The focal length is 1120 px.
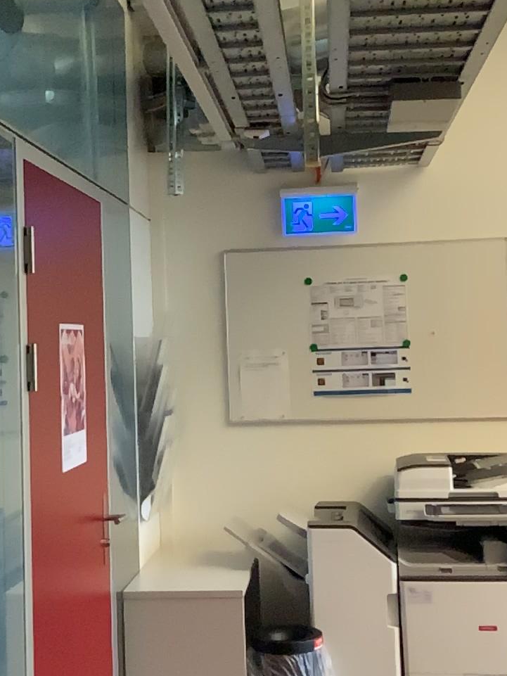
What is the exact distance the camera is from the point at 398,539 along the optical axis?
13.7 feet

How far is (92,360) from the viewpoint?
355 cm

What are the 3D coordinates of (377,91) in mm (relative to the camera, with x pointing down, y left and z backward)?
(-768, -386, -3471)

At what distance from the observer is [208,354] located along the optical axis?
4793 mm

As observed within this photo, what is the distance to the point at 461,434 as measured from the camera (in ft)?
15.5

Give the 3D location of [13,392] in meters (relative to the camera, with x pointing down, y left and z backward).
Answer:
(0.14, 0.61, -2.86)

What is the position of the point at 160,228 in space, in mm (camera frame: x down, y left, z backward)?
(-471, 398, -4803)

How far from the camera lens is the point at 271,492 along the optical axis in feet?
15.7

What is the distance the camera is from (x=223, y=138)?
159 inches

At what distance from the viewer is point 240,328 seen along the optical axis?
4783mm

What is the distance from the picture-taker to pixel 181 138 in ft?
15.5

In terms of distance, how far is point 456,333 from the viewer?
4.72 meters

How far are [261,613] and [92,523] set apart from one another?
882mm
